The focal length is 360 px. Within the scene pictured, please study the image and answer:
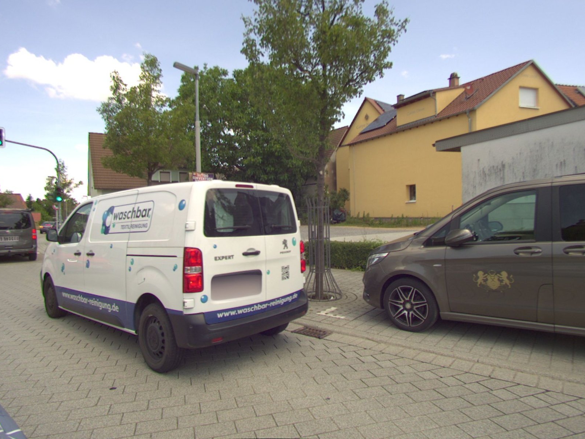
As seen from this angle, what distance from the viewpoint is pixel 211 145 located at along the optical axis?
29.3m

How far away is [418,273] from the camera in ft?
15.4

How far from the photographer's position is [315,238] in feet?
11.4

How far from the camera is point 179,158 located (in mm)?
11529

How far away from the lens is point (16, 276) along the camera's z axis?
10.1 meters

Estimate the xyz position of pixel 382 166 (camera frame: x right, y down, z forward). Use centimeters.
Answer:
(681, -391, 2813)

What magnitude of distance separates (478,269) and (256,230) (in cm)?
282

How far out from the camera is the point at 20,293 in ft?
25.1

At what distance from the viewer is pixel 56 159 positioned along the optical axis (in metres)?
20.5

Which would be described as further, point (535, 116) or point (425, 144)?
point (425, 144)

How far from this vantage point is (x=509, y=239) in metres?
4.19

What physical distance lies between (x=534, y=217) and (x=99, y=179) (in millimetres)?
34726

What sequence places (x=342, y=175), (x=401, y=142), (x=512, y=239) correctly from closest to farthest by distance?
1. (x=512, y=239)
2. (x=401, y=142)
3. (x=342, y=175)

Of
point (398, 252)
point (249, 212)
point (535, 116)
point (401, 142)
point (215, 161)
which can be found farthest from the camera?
point (215, 161)

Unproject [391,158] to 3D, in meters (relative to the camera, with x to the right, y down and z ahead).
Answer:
(7.34, -4.38, 27.56)

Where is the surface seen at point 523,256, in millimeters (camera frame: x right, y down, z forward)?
(2435, 382, 4005)

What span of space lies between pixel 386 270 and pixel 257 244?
2.59 metres

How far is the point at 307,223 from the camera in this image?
341cm

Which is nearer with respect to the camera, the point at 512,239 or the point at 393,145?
the point at 512,239

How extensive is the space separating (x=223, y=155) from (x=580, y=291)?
90.8ft

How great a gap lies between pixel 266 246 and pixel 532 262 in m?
2.93

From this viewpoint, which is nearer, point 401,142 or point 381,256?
point 381,256

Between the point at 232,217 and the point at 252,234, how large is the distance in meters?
0.23
